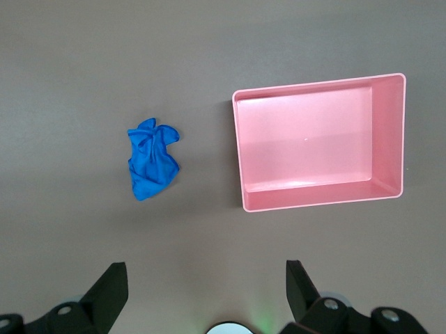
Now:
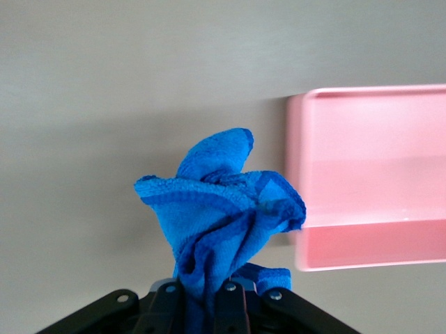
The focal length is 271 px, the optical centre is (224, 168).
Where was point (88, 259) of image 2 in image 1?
[112, 219]
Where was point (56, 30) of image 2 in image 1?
[91, 70]
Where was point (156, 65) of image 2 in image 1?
[150, 85]
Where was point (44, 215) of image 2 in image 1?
[83, 188]
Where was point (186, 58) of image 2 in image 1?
[169, 79]
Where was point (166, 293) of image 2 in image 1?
on the gripper
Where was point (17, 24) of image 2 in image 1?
[70, 69]
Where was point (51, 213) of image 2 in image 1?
[88, 187]
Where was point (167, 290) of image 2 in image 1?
on the gripper
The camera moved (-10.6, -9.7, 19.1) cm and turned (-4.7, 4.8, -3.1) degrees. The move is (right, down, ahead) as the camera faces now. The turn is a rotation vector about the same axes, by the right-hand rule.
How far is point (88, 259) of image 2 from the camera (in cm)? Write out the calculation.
Match in image 1: (112, 219)
Lens distortion: small
Corrected for the turn = (112, 219) rotated by (4.7, -4.8, 3.1) degrees = (84, 191)
Parallax in y = 191 - 259 = -68 px
Pixels from centre = 191 - 168 = 23 px
Depth = (focal length * move down - pixels from centre * move ahead) / parallax = (271 * (-9.7) - 23 * 19.1) / (-68) = (-2628.7 - 439.3) / (-68) = -3068 / (-68) = 45.1 cm
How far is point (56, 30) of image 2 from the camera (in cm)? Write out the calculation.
Match in image 1: (91, 70)
Lens distortion: small
Corrected for the turn = (91, 70) rotated by (4.7, -4.8, 3.1) degrees = (63, 30)
Parallax in x = 63 - 56 = 7 px, too small to triangulate
Estimated depth ~ 34.9 cm
